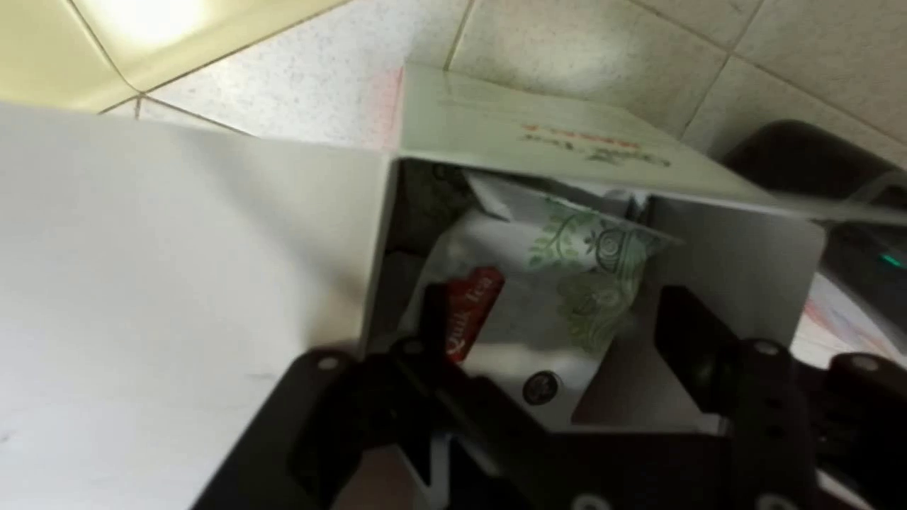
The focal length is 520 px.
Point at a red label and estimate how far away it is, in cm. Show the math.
Location: (477, 308)
Opposite edges: (448, 301), (484, 320)
Size in pixels = √((484 − 448)² + (320 − 301)²) = 41 px
Real size ≈ 1.3 cm
Depth = focal length × real size ÷ size in pixels = 520 × 1.3 ÷ 41 = 16.5 cm
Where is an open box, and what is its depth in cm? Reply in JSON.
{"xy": [744, 263], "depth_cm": 13.8}
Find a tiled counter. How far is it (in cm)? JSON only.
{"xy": [602, 49], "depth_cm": 21.6}
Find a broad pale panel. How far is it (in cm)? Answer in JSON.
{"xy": [178, 297], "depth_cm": 11.4}
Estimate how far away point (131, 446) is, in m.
0.127
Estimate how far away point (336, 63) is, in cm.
20.8
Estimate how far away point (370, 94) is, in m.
0.215
